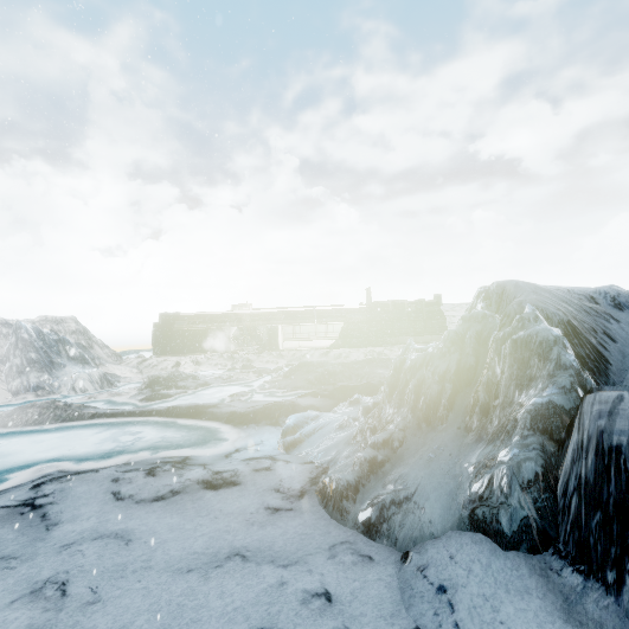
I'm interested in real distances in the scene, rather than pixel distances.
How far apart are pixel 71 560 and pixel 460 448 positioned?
7.69m

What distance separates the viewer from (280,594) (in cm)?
609

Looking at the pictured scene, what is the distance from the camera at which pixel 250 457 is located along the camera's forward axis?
11861 millimetres

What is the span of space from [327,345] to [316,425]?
28.2m

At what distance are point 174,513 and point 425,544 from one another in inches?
218

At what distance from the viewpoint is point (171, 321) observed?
42508 mm

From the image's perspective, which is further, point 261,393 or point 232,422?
point 261,393

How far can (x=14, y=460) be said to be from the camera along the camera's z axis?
1396cm

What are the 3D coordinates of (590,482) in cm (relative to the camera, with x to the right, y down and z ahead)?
(369, 225, 536)

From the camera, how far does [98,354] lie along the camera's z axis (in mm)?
35519

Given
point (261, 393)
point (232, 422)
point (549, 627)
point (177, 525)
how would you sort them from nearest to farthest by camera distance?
point (549, 627)
point (177, 525)
point (232, 422)
point (261, 393)

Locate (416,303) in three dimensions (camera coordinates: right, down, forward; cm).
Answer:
(1194, -125, 4529)

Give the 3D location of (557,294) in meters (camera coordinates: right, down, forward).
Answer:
(6.66, -0.55, 10.68)

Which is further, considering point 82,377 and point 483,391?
point 82,377

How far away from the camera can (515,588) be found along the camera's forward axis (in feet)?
18.0

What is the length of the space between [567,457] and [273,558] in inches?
204

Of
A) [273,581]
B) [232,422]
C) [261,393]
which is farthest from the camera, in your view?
[261,393]

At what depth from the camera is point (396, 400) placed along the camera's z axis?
991 centimetres

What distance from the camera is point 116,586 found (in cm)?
635

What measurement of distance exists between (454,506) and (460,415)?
7.06ft

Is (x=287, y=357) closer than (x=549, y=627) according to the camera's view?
No

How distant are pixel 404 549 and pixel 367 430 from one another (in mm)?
3524

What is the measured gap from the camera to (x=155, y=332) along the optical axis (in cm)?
4133
